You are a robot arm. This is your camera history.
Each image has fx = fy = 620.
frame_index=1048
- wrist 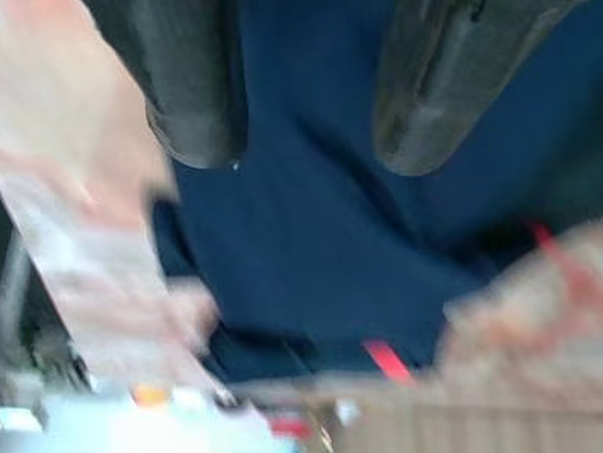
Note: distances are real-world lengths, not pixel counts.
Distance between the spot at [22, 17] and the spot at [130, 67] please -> 0.185 m.
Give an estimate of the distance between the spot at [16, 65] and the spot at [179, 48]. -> 0.212 m.
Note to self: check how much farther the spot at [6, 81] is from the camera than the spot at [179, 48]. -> 0.188 m.
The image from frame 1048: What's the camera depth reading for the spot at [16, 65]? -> 0.241 m.
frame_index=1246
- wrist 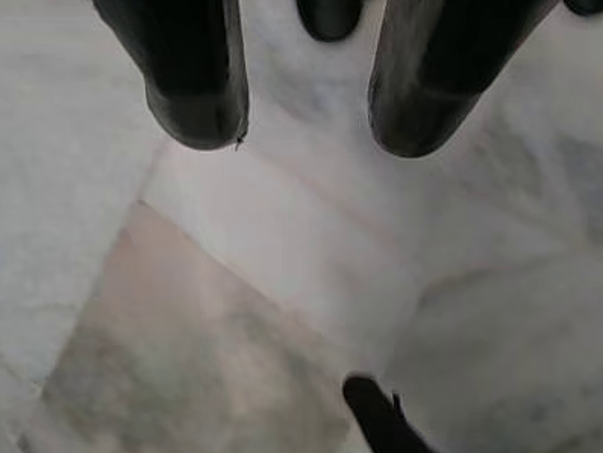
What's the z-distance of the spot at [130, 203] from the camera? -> 0.613 m.
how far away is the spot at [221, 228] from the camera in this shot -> 0.618 m.
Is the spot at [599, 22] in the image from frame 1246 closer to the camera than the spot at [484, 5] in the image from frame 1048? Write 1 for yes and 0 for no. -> 0
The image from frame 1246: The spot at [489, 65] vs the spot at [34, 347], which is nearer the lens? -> The spot at [489, 65].
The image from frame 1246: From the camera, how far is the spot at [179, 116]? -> 0.084 m.
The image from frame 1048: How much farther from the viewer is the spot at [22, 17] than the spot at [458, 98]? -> 0.146 m.
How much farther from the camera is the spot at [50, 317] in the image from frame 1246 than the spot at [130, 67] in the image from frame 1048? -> 0.555 m.
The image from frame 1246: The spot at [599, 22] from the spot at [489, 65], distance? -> 0.624 m.
